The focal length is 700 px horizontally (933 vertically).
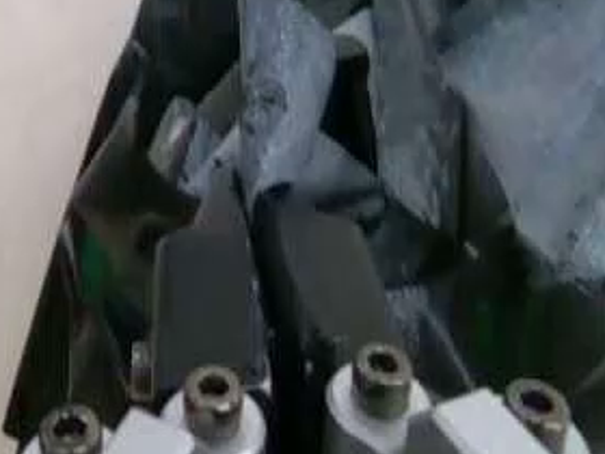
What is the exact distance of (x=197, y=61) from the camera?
417 mm

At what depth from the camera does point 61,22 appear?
53.9 centimetres

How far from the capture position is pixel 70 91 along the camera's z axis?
540 millimetres

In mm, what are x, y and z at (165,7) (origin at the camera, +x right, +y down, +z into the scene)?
(-85, -101, 419)

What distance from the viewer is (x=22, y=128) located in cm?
55.4

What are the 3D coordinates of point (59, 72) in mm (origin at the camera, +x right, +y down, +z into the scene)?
(-197, -94, 541)

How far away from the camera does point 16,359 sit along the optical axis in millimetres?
567

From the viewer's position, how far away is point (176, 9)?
0.417 metres

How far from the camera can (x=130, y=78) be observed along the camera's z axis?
42.2 centimetres

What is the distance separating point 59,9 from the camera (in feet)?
1.766

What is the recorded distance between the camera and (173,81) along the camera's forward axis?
41.9cm
